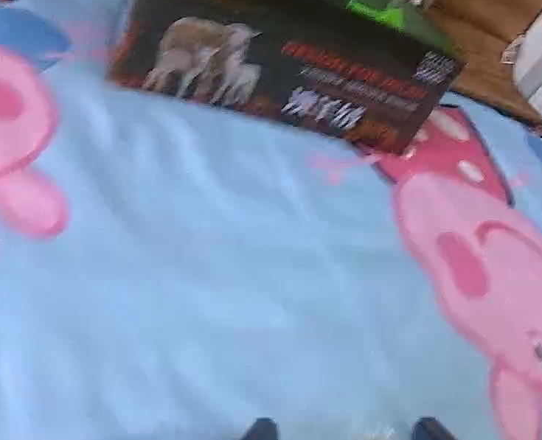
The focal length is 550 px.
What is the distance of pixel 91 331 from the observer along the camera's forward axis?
0.572 ft

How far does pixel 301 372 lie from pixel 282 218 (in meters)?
0.083

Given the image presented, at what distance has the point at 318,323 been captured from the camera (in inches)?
8.72

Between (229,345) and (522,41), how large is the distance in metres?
0.706

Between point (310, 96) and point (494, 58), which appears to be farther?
point (494, 58)

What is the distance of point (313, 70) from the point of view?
30.0 centimetres

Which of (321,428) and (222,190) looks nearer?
(321,428)

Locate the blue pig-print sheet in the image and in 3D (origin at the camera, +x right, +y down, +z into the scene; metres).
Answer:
(192, 276), at (-0.030, 0.021, 0.211)

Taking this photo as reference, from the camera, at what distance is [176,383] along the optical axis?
6.88 inches

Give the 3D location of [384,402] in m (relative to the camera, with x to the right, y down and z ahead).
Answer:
(0.045, 0.073, 0.208)

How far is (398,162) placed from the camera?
1.164 ft

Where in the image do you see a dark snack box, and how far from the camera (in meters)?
(286, 38), 0.283 meters

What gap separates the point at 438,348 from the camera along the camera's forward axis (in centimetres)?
24.5

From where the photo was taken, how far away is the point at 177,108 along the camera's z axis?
28.7cm

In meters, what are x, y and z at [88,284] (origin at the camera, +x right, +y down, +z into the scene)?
(-0.065, 0.021, 0.187)

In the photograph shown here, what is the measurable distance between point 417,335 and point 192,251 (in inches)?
4.33

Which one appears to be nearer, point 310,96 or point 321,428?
point 321,428

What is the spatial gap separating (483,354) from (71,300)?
198 millimetres

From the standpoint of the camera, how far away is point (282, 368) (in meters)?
0.198
